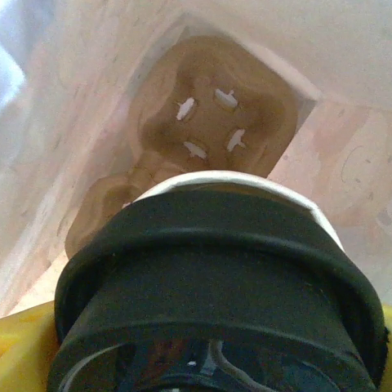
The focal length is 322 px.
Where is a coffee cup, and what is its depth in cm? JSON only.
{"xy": [220, 278], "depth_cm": 5.8}
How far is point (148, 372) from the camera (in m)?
0.067
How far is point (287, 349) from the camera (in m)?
0.052
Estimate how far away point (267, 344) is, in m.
0.052
